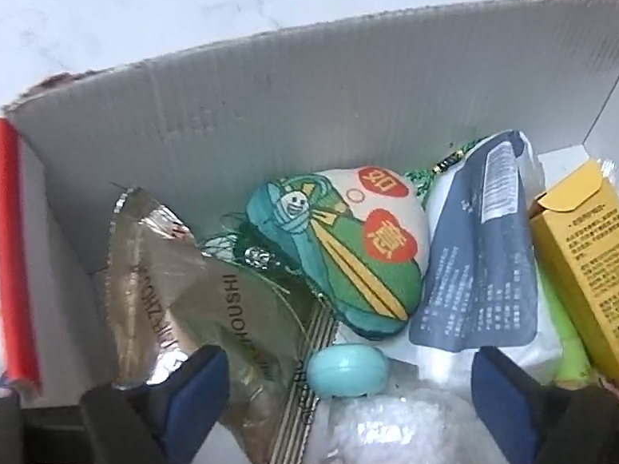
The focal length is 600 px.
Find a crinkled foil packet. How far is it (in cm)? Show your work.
Location: (173, 300)
Edges: (107, 271), (291, 382)
Size in pixels = √((291 - 107)² + (382 - 271)²) = 215 px
Real size ≈ 8.0 cm
Distance from the camera = focal length · real size / size in pixels = 600 · 8.0 / 215 = 22.3 cm
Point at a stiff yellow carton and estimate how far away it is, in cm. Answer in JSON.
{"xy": [590, 249], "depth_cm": 20.1}
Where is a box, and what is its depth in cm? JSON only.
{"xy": [613, 77], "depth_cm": 28.0}
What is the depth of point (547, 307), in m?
0.199
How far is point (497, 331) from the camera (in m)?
0.203
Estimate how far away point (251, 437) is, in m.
0.204
